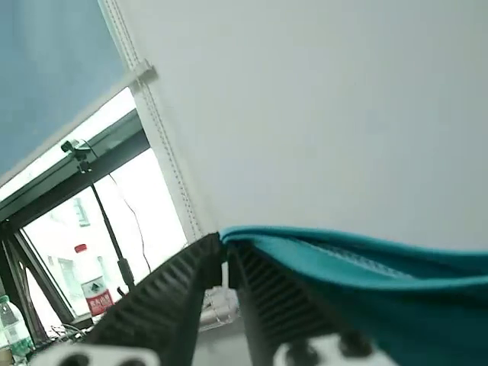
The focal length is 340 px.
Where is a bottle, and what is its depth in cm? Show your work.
Location: (97, 295)
Opposite edges: (82, 285), (103, 278)
Size in pixels = √((103 − 82)² + (285 − 278)²) = 22 px
Real size ≈ 5.9 cm
Distance from the camera = focal length × real size / size in pixels = 340 × 5.9 / 22 = 91.2 cm
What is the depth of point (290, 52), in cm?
57.5
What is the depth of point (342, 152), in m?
0.557
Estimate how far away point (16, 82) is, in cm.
105.0
